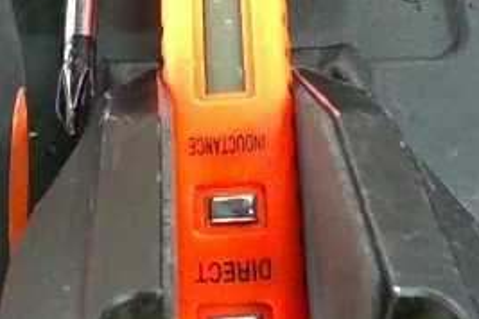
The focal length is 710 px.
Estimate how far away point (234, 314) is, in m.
0.085
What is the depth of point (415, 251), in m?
0.063
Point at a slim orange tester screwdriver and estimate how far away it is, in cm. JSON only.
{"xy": [226, 20], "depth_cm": 9.5}
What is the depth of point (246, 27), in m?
0.094
